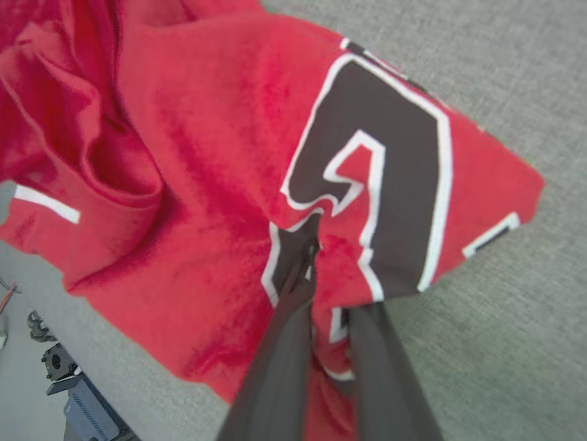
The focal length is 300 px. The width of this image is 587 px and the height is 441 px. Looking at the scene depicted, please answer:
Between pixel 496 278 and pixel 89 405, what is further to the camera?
pixel 89 405

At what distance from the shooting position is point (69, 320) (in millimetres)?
199

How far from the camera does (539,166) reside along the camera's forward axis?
0.278 feet

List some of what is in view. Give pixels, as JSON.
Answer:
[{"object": "garment", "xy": [221, 184]}]

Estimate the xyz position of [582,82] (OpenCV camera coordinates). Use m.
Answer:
(0.086, -0.041, 0.080)

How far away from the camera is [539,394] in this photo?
85 mm

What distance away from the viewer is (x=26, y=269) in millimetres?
219

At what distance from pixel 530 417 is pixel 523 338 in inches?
1.01

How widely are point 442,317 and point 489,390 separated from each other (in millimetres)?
27

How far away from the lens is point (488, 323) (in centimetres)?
9.1

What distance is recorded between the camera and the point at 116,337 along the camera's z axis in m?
0.175

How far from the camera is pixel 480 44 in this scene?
3.59 inches

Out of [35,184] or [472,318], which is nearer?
[472,318]

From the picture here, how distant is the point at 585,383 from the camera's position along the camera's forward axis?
80 millimetres

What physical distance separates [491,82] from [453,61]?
0.55 inches

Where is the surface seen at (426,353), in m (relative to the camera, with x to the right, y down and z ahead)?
(0.045, 0.045, 0.099)

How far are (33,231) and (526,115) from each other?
9.37 inches

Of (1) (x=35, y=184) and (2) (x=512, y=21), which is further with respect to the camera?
(1) (x=35, y=184)
